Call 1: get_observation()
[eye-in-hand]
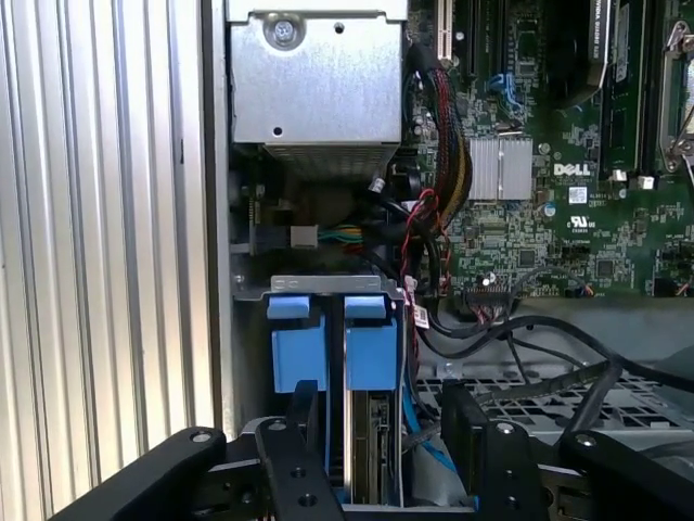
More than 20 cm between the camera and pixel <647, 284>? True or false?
True

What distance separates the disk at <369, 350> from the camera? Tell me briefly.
17.4 cm.

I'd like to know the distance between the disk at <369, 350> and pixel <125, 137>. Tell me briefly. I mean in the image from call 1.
26.3 cm

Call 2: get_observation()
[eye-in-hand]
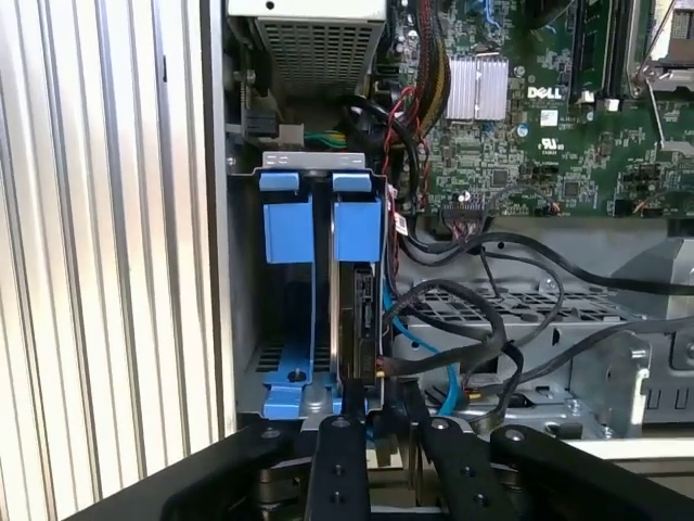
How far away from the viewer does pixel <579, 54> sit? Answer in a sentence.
Its depth is about 31.0 cm.

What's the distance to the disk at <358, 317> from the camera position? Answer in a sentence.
Its depth is about 20.2 cm.

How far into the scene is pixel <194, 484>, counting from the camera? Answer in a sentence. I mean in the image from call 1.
It's about 9.9 cm away.

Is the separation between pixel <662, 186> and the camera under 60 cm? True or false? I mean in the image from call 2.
True

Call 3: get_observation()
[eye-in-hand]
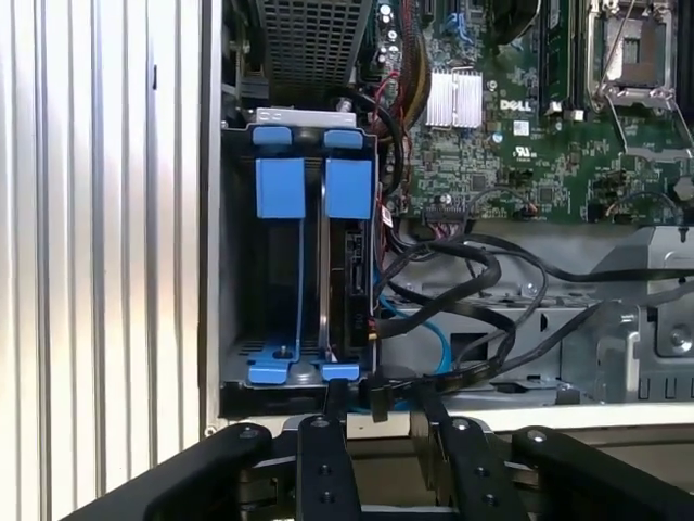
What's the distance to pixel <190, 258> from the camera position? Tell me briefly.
Close to 33.6 cm.

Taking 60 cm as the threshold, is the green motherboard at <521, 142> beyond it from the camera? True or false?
False

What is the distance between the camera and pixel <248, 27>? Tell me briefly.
Somewhere near 21.1 cm.

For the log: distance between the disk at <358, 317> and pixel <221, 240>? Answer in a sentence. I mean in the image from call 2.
They're about 7.1 cm apart.

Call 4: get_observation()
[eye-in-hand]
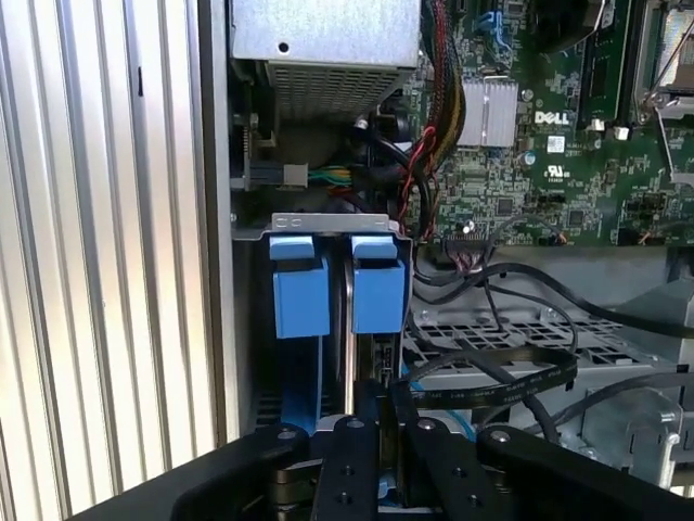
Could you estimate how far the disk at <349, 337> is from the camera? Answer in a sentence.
The depth is 17.5 cm.

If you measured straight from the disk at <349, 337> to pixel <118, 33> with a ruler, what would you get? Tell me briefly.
roughly 25.8 cm

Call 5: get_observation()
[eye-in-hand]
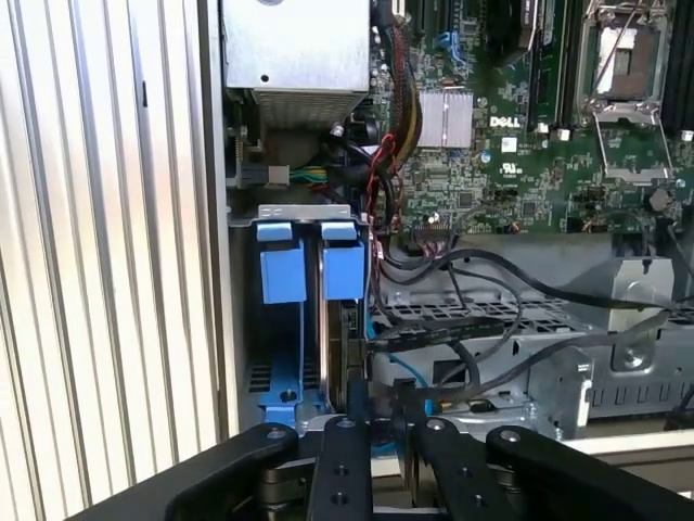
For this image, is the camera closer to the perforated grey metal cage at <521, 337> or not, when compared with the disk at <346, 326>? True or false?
False

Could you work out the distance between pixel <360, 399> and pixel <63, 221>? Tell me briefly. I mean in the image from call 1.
Roughly 27.7 cm in a straight line.

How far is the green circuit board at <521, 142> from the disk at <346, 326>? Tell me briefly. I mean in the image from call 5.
Looks like 23.7 cm.

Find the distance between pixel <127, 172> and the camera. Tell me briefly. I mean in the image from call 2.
Looks like 33.0 cm.

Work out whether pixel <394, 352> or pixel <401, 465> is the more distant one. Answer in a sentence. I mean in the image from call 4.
It's pixel <394, 352>.

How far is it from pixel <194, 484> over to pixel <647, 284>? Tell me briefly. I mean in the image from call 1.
Roughly 33.8 cm in a straight line.

